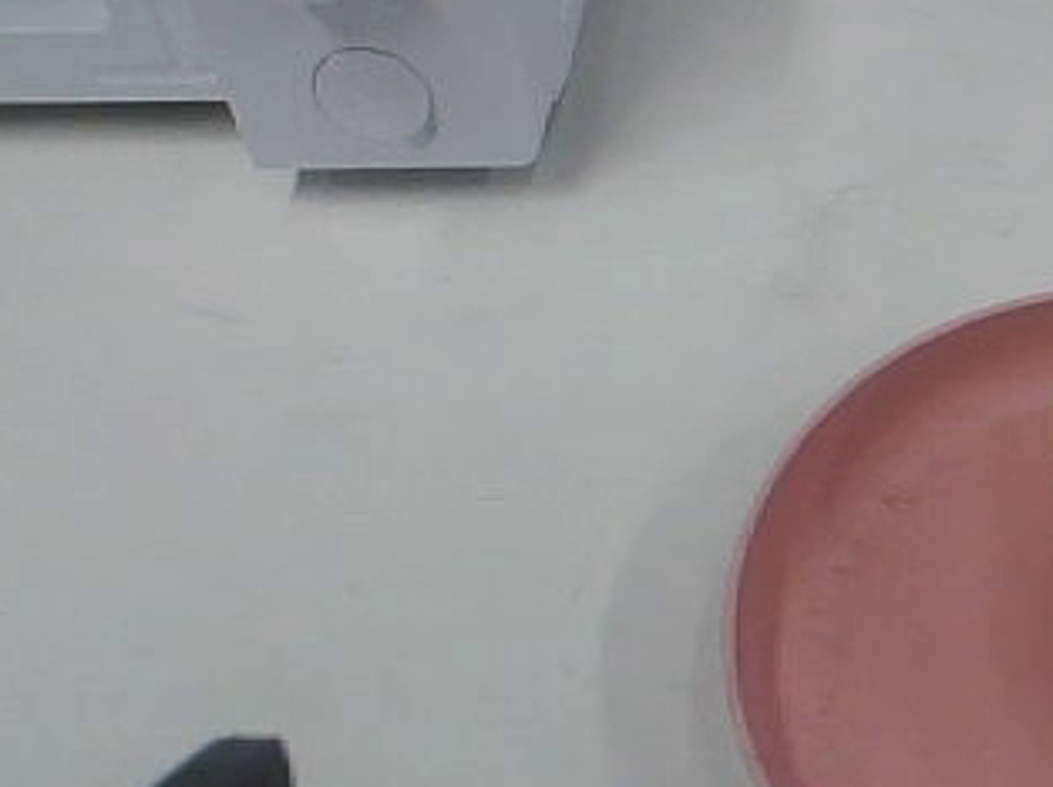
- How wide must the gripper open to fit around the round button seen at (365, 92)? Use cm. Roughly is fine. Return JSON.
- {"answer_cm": 4}
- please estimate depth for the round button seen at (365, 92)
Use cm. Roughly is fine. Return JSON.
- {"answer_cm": 51}
